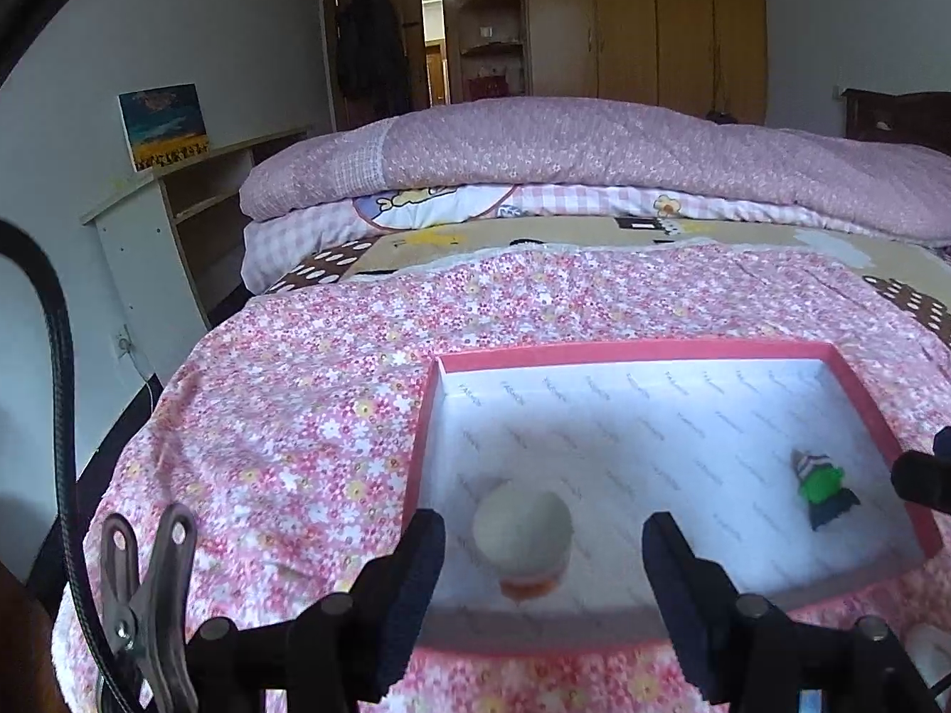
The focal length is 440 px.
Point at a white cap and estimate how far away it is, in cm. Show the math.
Location: (523, 537)
Edge pixels: (486, 561), (569, 511)
Size in pixels = √((569 − 486)² + (561 − 511)²) = 97 px
Physical size ≈ 3.9 cm
Distance = focal length × physical size ÷ size in pixels = 440 × 3.9 ÷ 97 = 17.7 cm
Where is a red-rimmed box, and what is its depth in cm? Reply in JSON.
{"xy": [630, 350], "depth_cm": 26.8}
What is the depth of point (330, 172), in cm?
59.2
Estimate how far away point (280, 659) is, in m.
0.061
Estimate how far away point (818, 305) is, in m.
0.415
